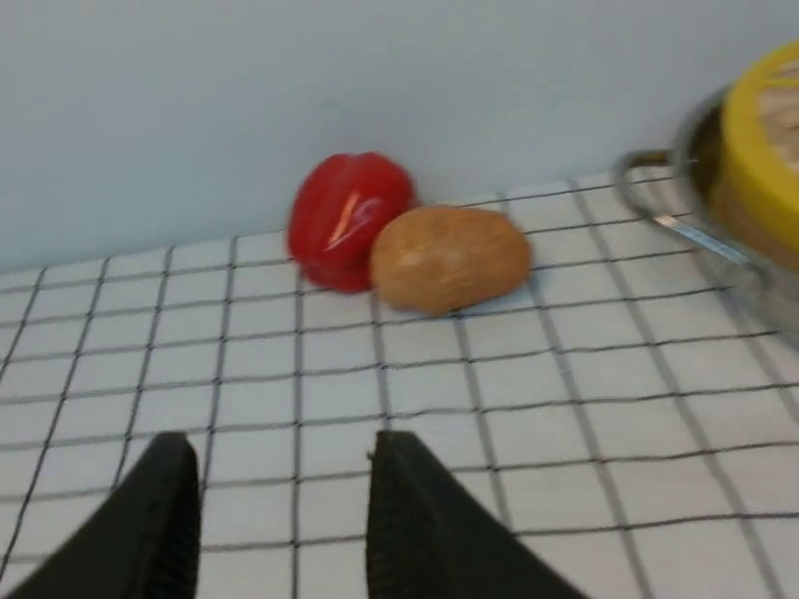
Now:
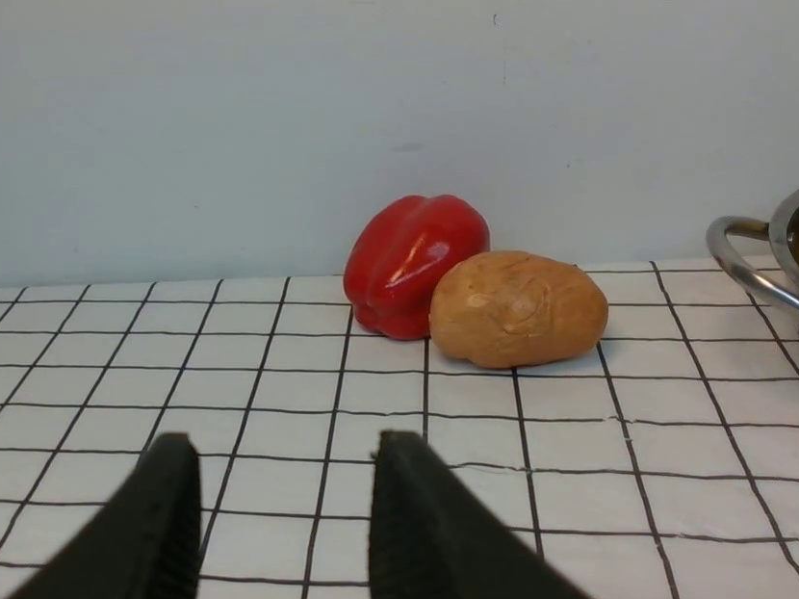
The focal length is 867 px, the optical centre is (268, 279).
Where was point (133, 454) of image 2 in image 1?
[118, 440]
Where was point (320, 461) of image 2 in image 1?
[291, 425]
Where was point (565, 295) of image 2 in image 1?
[491, 243]
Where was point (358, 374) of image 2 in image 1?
[314, 332]
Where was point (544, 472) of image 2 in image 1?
[494, 411]
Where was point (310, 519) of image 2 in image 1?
[291, 482]
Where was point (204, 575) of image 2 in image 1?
[204, 547]
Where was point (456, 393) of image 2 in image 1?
[406, 341]
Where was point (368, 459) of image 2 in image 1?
[334, 418]
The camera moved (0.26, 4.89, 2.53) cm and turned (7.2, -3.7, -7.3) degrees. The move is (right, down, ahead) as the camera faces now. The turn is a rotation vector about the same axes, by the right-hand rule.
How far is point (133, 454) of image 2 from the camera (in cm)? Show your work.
In image 1: (118, 440)
Lens distortion: small
With the camera's turn undone = (118, 440) rotated by (-7.2, 3.7, 7.3) degrees = (145, 536)
Disparity in y = 536 - 454 = 82 px
Pixels from centre = 536 - 279 = 257 px
Depth = (focal length × move down - pixels from centre × move ahead) / disparity = (867 × 4.89 - 257 × 2.53) / 82 = (4239.63 - 650.21) / 82 = 3589.42 / 82 = 43.8 cm
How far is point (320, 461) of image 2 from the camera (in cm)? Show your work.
In image 1: (291, 425)
Lens distortion: small
With the camera's turn undone = (291, 425) rotated by (-7.2, 3.7, 7.3) degrees = (322, 546)
Disparity in y = 546 - 461 = 85 px
Pixels from centre = 546 - 279 = 267 px
Depth = (focal length × move down - pixels from centre × move ahead) / disparity = (867 × 4.89 - 267 × 2.53) / 85 = (4239.63 - 675.51) / 85 = 3564.12 / 85 = 41.9 cm
